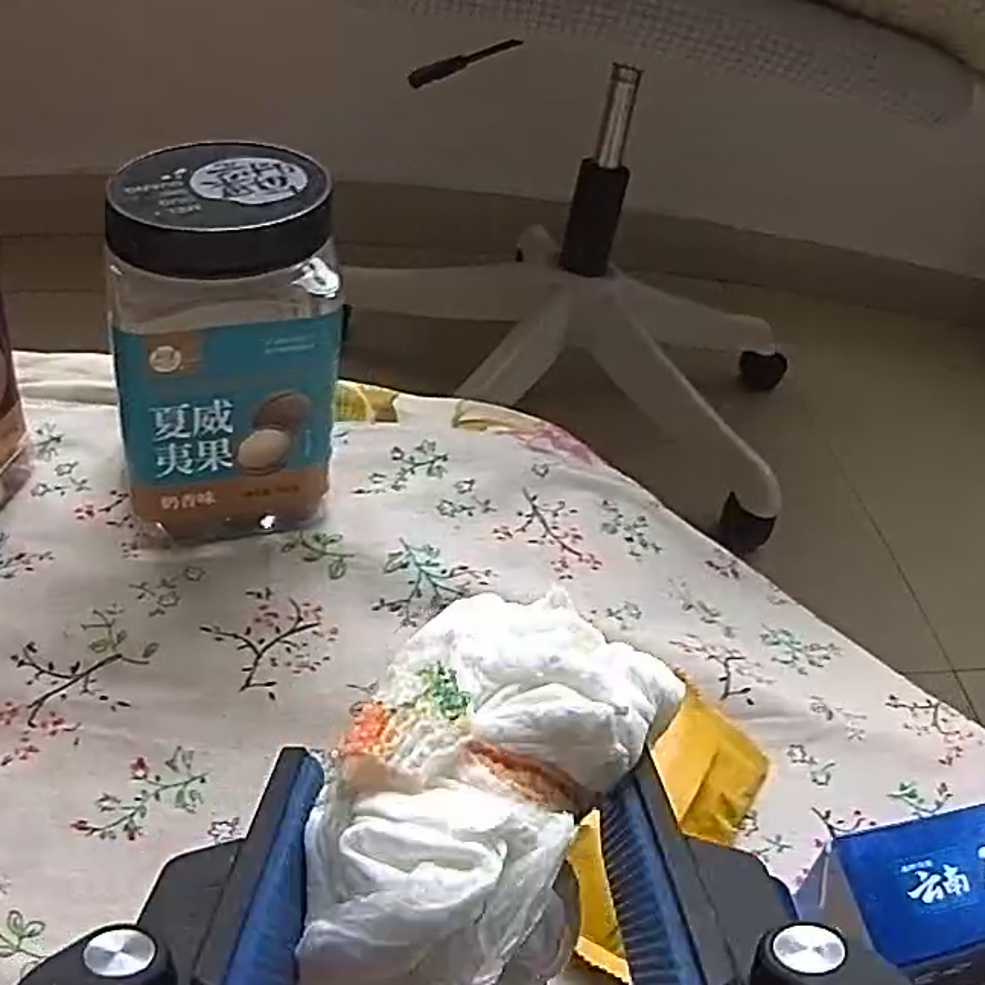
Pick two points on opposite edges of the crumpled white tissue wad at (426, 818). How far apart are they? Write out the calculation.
Actual size ≈ 2.8 cm
Edges: (332, 777), (561, 878)
Size in the image = sqrt((561 - 332)^2 + (878 - 777)^2) = 250 px
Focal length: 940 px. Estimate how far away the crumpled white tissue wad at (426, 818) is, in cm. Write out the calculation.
Distance = focal length * actual size / size in the image = 940 * 2.8 / 250 = 10.5 cm
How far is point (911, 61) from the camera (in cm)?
53.5
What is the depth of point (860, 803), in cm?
36.4
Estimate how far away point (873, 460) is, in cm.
105.3
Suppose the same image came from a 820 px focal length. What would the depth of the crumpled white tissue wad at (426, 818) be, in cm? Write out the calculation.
Distance = focal length * actual size / size in the image = 820 * 2.8 / 250 = 9.2 cm
